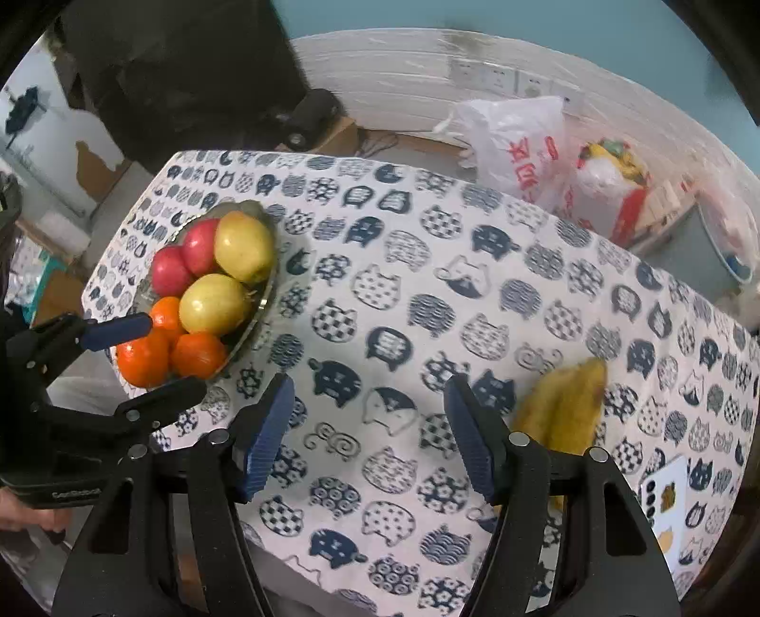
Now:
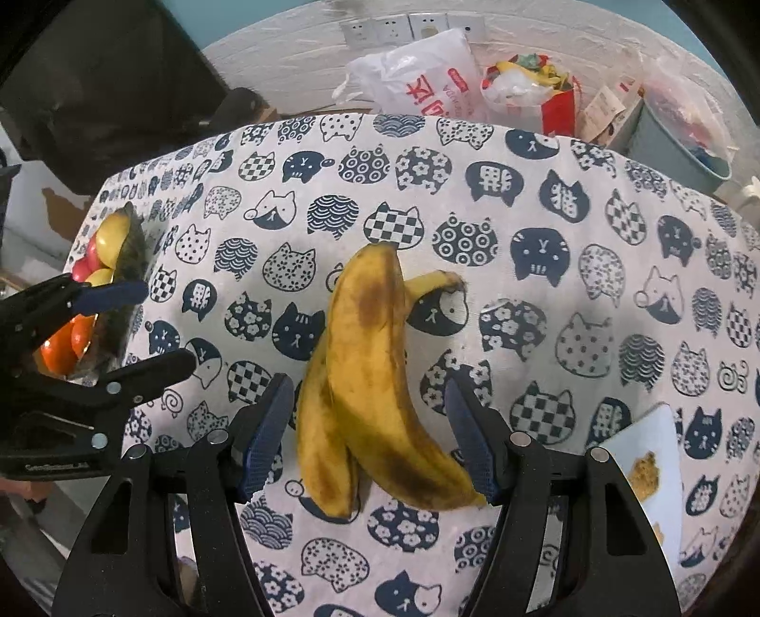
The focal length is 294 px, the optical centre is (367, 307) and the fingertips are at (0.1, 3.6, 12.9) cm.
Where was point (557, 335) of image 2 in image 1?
[640, 409]
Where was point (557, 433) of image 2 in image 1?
[631, 467]
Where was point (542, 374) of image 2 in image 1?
[630, 432]
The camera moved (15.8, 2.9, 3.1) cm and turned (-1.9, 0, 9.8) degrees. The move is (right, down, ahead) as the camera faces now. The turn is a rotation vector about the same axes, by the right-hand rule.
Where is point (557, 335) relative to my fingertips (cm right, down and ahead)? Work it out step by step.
Same point in image 1: (640, 409)
Lens distortion: too large to triangulate
Depth by eye ≈ 14.0 cm
Right of the camera ≈ 10.8 cm
Down from the camera ≈ 1.6 cm
From the fingertips = (right, down, depth) − fingertips = (10.8, 1.6, 14.0) − (0.1, 3.6, 12.9) = (10.7, -2.0, 1.1) cm
Between the fingers? no
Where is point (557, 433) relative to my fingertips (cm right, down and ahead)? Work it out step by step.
Same point in image 1: (631, 467)
Lens distortion: too large to triangulate
Depth by eye ≈ 12.5 cm
Right of the camera ≈ 10.4 cm
Down from the camera ≈ 6.9 cm
From the fingertips = (right, down, depth) − fingertips = (10.4, 6.9, 12.5) − (0.1, 3.6, 12.9) = (10.3, 3.3, -0.4) cm
Between the fingers? no
